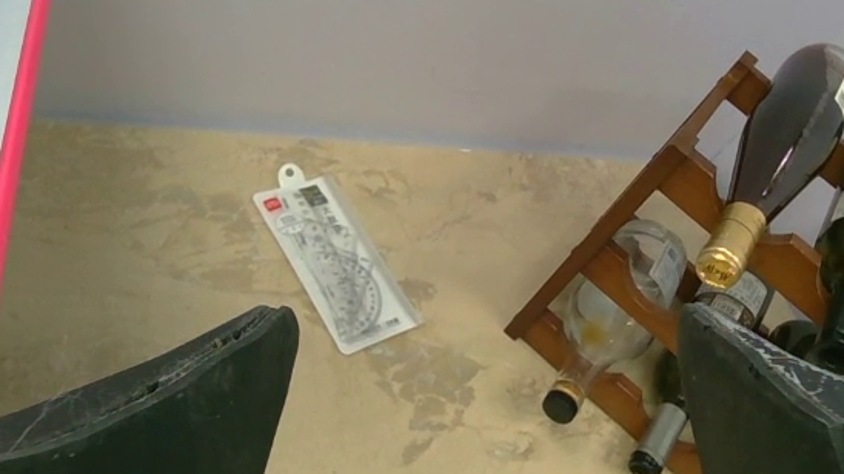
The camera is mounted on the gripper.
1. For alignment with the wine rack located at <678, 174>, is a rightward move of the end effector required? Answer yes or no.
Yes.
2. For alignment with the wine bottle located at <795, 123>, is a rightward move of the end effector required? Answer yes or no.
Yes.
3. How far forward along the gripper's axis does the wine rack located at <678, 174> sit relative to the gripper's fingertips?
25.3 cm.
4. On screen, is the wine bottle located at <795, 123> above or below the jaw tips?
Above.
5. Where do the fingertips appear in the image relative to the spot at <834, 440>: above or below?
Above.
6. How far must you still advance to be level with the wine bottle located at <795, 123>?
30.4 cm.
